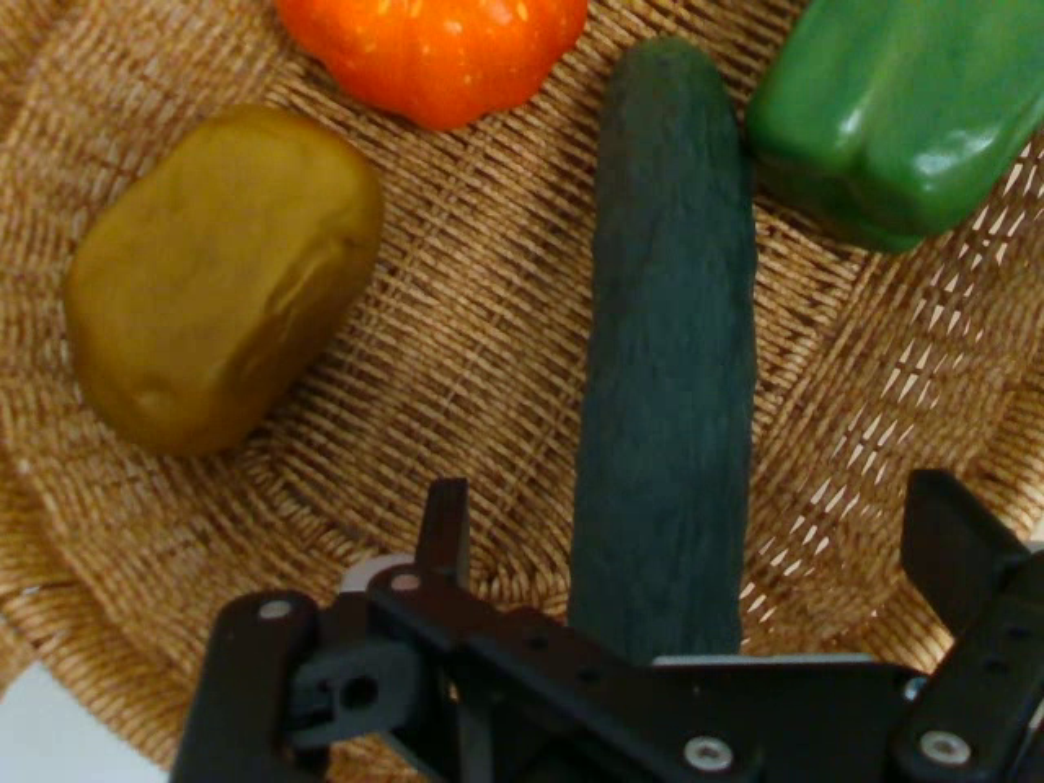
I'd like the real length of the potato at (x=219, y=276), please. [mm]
~90 mm
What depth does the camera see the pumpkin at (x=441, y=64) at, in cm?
~24 cm
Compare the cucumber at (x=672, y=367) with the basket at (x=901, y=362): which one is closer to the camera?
the cucumber
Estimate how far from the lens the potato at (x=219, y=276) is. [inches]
~9 in
